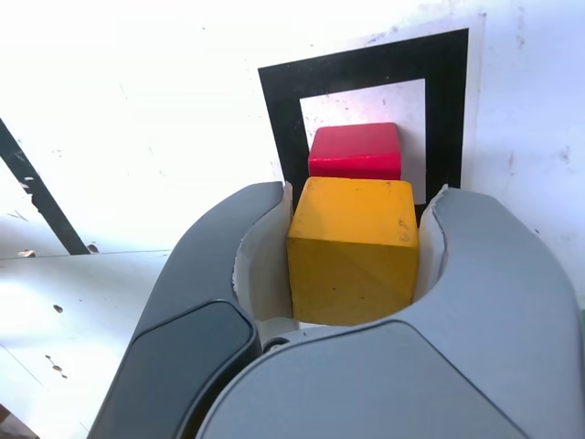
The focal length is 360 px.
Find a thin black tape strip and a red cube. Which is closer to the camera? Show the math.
Thin black tape strip: pixel (36, 197), depth ≈ 25.5 cm
Red cube: pixel (356, 151), depth ≈ 16.1 cm
Compare the depths: 16.1 < 25.5
Answer: red cube
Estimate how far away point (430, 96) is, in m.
0.173
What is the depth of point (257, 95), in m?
0.187
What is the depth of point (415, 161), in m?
0.193
